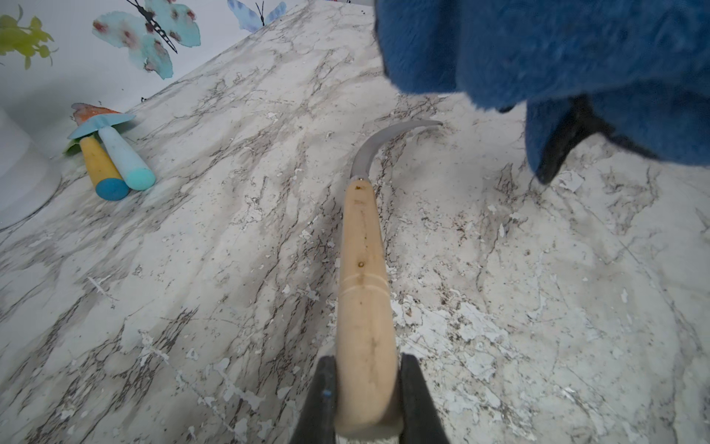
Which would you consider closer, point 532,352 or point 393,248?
point 532,352

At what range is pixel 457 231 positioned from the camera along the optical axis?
209 mm

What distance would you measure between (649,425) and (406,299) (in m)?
0.143

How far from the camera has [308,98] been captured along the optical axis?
335 millimetres

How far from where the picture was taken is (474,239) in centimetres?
20.4

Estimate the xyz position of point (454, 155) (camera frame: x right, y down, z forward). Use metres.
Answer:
(0.098, -0.067, 0.256)

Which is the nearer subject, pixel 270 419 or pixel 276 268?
pixel 270 419

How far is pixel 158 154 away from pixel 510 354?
397mm

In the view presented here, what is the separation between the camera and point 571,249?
0.193 meters

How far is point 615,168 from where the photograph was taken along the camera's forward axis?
23.1 cm

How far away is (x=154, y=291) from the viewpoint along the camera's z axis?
20.3cm

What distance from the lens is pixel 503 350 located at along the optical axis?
161mm

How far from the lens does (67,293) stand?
209mm

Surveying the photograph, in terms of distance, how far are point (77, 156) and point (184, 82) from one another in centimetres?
17.0

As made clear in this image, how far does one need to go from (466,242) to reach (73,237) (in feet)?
1.196

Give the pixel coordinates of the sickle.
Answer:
[363,268]

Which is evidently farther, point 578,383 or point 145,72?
point 145,72

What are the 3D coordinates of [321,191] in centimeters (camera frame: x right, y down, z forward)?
(-3.7, -3.2, 24.5)
